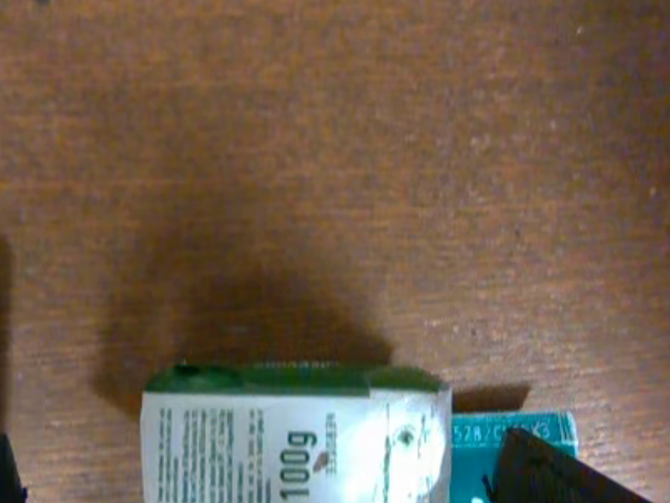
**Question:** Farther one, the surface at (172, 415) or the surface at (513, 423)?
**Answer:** surface at (513, 423)

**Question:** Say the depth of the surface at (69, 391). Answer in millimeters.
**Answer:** 111

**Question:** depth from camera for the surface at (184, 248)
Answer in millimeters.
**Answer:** 118

